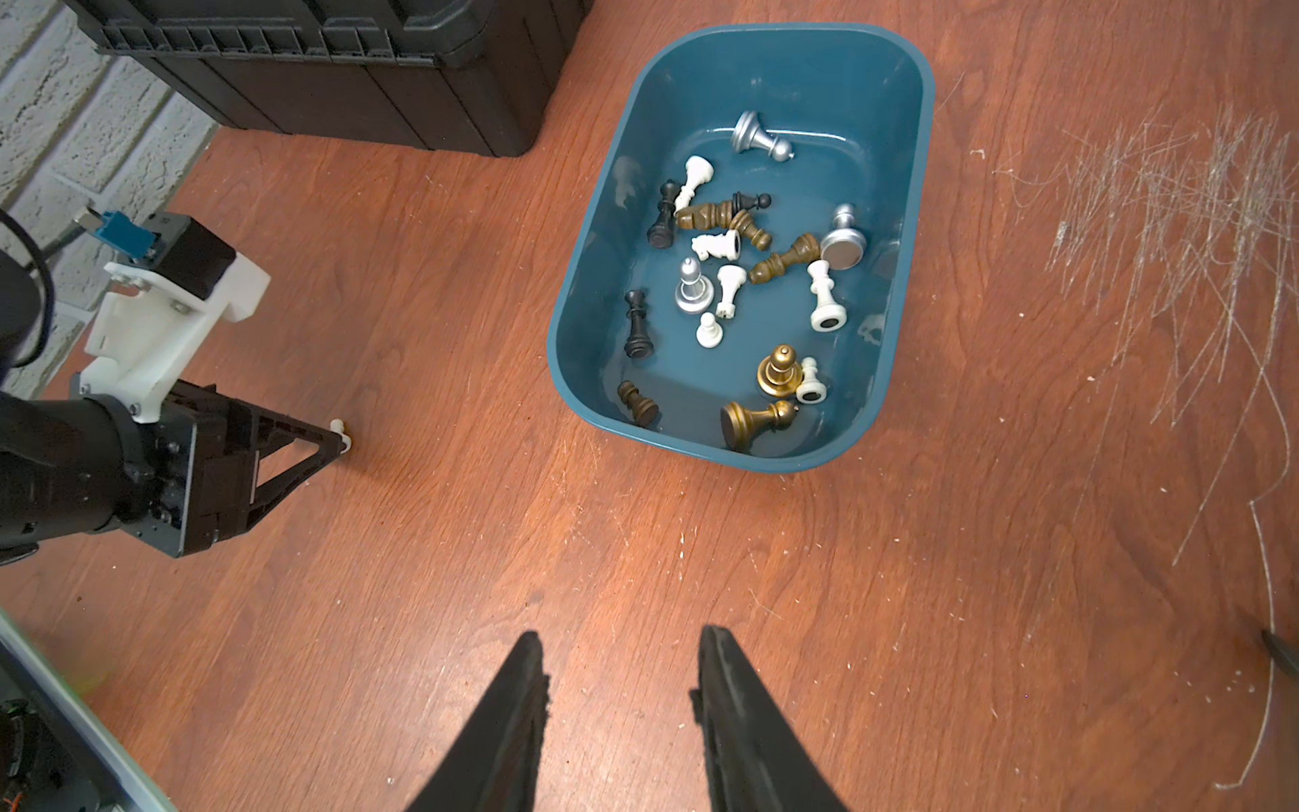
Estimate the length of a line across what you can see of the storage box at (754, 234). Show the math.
Actual size ≈ 16.7 cm
Opposite edges: (592, 197), (909, 271)
Apparent size = √((909 − 592)² + (271 − 197)²) = 326 px
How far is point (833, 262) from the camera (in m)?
0.274
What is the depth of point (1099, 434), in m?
0.228
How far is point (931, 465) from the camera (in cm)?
24.1
